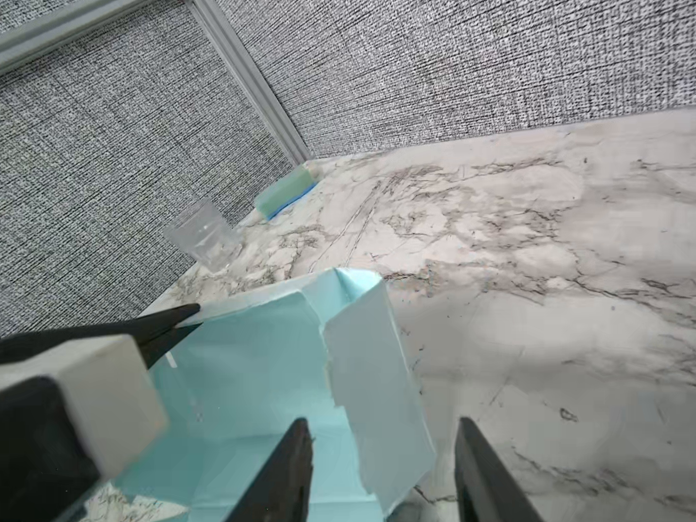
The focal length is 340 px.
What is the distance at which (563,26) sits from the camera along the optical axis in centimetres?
31.6

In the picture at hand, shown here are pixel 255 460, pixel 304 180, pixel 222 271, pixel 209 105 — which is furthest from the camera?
pixel 209 105

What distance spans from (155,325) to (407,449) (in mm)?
138

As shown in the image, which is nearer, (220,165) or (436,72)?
(436,72)

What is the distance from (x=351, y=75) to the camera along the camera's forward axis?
570 millimetres

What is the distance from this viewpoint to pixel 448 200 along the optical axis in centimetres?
36.0

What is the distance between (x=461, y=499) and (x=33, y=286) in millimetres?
750

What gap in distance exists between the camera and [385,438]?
156mm

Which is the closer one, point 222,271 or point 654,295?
point 654,295

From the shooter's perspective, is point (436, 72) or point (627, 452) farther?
point (436, 72)

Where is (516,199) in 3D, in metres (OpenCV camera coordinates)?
(0.157, -0.054, 0.298)

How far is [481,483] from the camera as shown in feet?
0.227

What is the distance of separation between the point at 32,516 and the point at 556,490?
18.2 centimetres

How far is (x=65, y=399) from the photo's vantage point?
89 mm

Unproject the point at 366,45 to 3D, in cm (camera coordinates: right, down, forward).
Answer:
(3.0, -31.0, 50.5)

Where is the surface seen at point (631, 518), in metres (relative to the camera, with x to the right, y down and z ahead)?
(0.115, 0.097, 0.131)

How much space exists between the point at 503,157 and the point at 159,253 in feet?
2.117

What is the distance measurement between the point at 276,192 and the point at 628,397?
557 millimetres

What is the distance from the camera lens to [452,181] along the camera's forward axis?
381 mm

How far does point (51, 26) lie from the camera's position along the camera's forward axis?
1.839ft

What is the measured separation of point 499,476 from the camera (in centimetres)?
6.9

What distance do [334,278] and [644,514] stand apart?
16.2 centimetres

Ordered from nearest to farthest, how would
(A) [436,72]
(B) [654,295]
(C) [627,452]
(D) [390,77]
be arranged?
(C) [627,452] → (B) [654,295] → (A) [436,72] → (D) [390,77]
